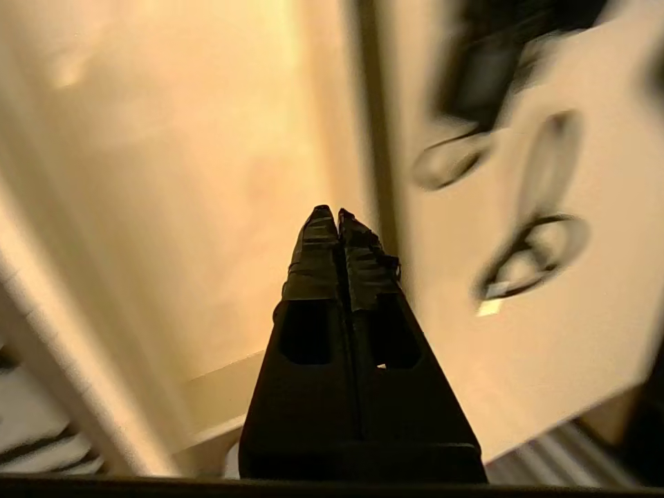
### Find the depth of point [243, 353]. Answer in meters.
Close to 0.449 meters.

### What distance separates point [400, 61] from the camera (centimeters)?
22.9 centimeters, roughly.

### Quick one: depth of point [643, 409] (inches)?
Estimated at 26.8 inches.

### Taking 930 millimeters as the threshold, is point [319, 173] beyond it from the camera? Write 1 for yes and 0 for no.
0

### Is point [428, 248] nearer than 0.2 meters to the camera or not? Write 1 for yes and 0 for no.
0

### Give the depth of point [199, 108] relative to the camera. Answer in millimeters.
It's about 317 millimeters away.

